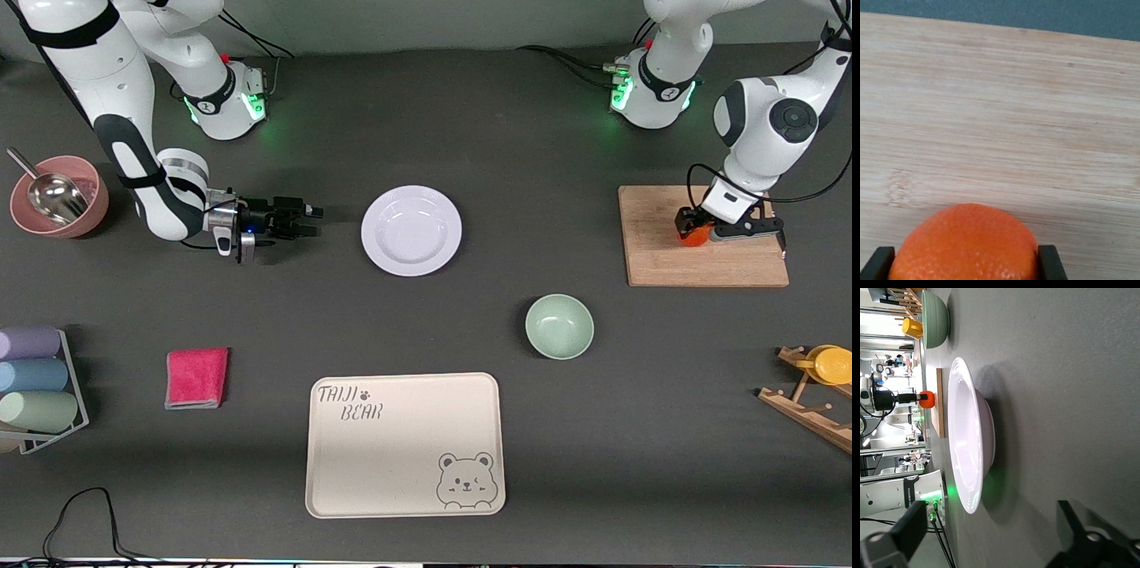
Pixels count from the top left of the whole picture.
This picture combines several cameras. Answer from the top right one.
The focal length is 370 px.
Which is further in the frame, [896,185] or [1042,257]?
[896,185]

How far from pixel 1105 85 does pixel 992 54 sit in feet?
0.18

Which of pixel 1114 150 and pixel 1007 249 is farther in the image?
pixel 1114 150

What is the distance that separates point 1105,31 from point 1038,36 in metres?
0.04

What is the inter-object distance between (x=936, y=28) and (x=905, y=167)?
6.9 centimetres

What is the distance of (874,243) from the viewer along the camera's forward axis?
0.18 m

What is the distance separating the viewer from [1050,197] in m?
0.18

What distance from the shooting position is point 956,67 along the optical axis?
0.17 meters

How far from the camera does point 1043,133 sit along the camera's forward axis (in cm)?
17.7

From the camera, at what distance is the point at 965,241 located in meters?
0.13

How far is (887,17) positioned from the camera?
0.17 m

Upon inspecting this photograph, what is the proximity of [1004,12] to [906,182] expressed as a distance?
0.10 metres

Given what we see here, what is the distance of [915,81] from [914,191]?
0.176 ft

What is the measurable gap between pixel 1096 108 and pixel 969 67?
6.3 centimetres

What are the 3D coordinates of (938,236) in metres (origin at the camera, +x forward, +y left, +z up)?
(0.135, 0.023, -0.036)

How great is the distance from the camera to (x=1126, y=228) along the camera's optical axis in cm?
18.1

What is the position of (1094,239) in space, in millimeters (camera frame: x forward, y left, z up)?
(181, -46, -49)

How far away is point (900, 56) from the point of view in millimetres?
175

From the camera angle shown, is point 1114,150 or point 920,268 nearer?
point 920,268

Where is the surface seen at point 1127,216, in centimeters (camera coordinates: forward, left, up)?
(18.0, -6.2, -3.7)

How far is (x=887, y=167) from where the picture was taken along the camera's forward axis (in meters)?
0.18
